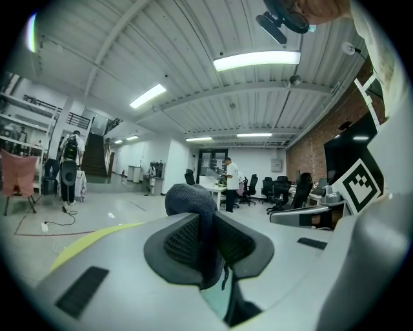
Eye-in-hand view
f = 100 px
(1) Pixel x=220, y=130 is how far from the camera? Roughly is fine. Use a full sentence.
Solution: The distance from the camera to pixel x=220, y=130 is 4.0 metres.
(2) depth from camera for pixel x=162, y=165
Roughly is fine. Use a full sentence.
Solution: Measured from the camera, pixel x=162, y=165 is 3.8 metres away.
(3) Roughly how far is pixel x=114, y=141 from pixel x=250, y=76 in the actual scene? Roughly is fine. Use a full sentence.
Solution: The direct distance between pixel x=114, y=141 and pixel x=250, y=76 works out to 6.4 metres.
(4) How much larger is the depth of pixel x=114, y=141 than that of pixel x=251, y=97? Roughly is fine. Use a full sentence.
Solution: Pixel x=114, y=141 is more remote from the camera than pixel x=251, y=97 by 2.0 metres.
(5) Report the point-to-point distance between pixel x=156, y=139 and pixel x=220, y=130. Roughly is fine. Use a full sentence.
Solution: The real-world distance between pixel x=156, y=139 and pixel x=220, y=130 is approximately 2.9 metres.
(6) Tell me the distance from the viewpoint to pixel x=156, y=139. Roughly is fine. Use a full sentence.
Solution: The z-distance from the camera to pixel x=156, y=139 is 4.2 metres.
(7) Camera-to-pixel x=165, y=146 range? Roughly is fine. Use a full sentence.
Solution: From the viewpoint of this photo, pixel x=165, y=146 is 4.0 metres away.
